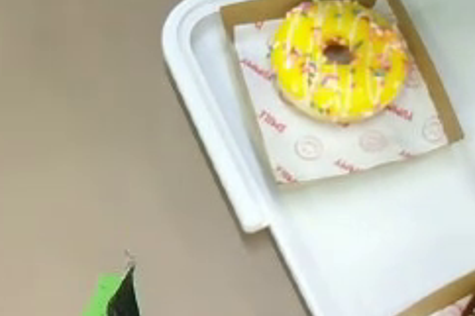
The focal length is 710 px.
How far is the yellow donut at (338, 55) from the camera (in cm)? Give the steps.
Real size ≈ 9.2 cm
Edges: (277, 30), (398, 91)
Size in the image = sqrt((398 - 277)^2 + (91 - 30)^2) = 136 px
Depth = focal length * real size / size in the image = 710 * 9.2 / 136 = 48.0 cm
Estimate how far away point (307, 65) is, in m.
0.468
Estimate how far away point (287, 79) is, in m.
0.468
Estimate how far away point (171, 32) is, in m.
0.479
